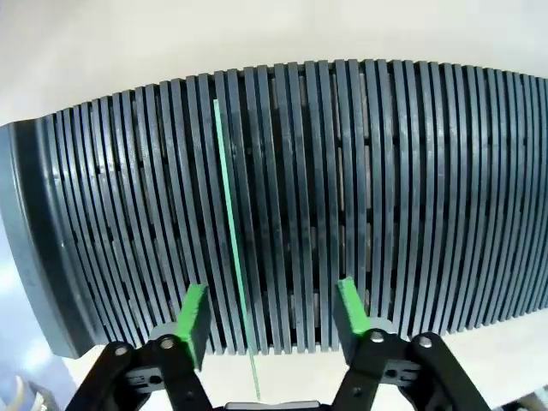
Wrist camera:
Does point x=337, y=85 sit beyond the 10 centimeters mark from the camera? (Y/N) Y
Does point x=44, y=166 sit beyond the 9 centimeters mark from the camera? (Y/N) Y
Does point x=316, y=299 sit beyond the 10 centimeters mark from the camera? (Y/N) Y
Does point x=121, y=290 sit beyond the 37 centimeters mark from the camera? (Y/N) N
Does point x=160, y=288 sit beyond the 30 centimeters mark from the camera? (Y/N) N
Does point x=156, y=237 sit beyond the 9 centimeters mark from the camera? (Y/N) Y
